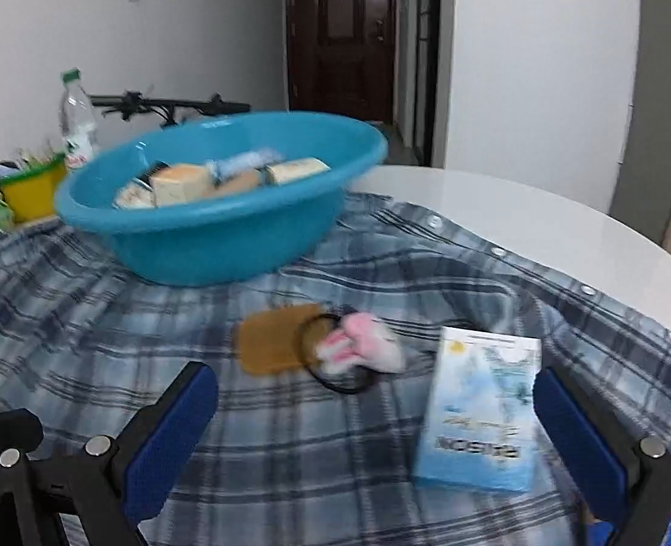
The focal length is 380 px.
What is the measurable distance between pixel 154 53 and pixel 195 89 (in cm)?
45.8

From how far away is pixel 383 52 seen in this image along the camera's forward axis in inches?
139.23

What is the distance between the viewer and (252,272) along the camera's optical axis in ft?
1.000

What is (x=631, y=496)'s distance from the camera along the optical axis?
46mm

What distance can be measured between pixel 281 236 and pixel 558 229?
328 millimetres

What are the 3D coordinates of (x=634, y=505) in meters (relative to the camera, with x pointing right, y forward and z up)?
(0.053, 0.041, -0.044)

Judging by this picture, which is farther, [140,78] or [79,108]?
[140,78]

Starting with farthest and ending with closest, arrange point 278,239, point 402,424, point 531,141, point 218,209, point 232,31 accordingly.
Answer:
point 232,31 > point 531,141 > point 278,239 > point 218,209 > point 402,424

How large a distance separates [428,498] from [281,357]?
4.56 inches

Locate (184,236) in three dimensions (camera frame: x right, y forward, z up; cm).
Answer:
(-10.8, 25.0, 2.5)

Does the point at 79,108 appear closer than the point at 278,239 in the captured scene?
No

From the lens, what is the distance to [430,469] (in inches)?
5.84

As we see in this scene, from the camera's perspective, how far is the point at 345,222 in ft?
1.313

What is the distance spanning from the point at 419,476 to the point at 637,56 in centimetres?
199.1

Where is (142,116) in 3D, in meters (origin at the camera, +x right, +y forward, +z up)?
(-0.804, 1.284, 0.618)

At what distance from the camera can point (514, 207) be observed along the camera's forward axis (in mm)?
442

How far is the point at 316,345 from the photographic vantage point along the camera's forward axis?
217 mm

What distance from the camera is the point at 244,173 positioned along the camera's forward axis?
0.350 m

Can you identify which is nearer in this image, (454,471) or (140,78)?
(454,471)

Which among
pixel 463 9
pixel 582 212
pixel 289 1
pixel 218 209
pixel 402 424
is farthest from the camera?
pixel 289 1

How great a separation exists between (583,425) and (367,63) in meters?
4.257

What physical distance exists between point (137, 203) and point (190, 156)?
0.409 feet

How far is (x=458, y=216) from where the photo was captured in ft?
1.382
